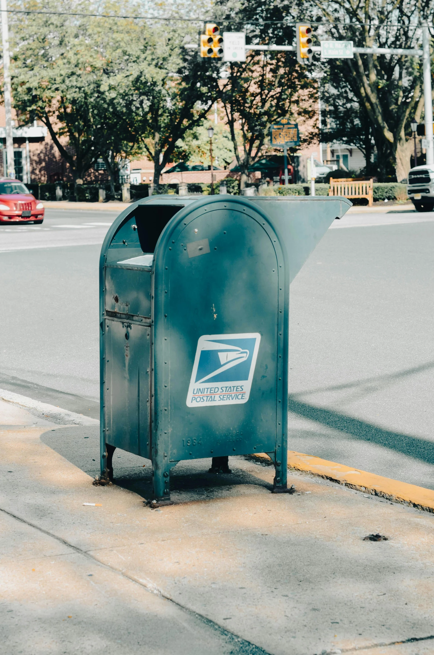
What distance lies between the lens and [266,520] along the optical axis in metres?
4.02

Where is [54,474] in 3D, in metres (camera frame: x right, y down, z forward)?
(-0.92, 0.83, 4.73)

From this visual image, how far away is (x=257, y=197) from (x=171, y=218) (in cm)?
51

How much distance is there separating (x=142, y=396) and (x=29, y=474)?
99cm

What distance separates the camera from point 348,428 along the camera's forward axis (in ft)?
19.5

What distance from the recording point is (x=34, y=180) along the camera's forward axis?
201ft

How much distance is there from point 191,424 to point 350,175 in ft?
142

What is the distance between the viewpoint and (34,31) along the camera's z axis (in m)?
45.1

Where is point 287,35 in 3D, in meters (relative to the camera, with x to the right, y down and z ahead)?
(3.32, -13.65, 39.06)

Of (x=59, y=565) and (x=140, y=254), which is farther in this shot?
(x=140, y=254)

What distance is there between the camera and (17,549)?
3615 mm

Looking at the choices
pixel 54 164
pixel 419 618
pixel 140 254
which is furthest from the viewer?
pixel 54 164

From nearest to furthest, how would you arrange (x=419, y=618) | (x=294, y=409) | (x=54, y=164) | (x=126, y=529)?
(x=419, y=618), (x=126, y=529), (x=294, y=409), (x=54, y=164)

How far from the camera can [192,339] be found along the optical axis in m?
4.09

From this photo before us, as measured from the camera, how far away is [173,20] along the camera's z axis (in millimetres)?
41250

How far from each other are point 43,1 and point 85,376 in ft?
134

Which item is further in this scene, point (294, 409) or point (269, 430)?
point (294, 409)

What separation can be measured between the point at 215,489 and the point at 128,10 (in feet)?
141

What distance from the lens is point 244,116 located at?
1751 inches

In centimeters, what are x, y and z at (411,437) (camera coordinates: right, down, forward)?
(133, 75, 570)

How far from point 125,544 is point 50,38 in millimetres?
46256

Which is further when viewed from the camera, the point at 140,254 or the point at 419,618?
the point at 140,254

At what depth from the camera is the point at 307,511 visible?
163 inches
